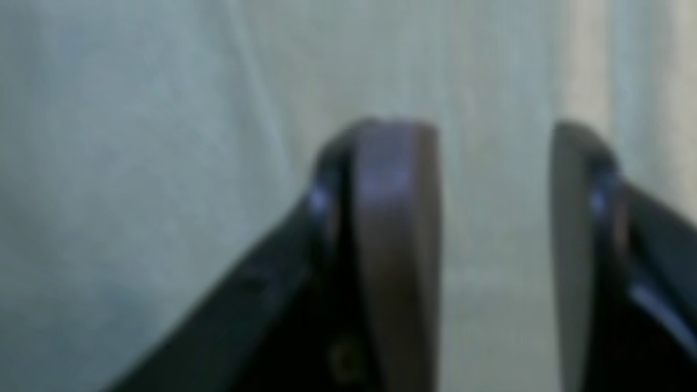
How much farther off is point 173,173 than point 391,248? Roughly is fine. Reply in plain English. About 15 cm further away.
What's the distance from my viewpoint to point 494,84? Roughly is fine. Reply in plain English. Roughly 23 cm.
What distance separates point 14,262 from the camera? Roughly is fine. Reply in plain English. About 24 cm.
does point 390,77 sit further than 10 cm away from the lens
Return a boolean. true
At what distance from the camera does point 112,266 appear? Roughly is fine. Reply in plain English. It's 24 cm away.
i need the depth for point 446,27
Roughly is fine. Reply in plain English. Roughly 24 cm.
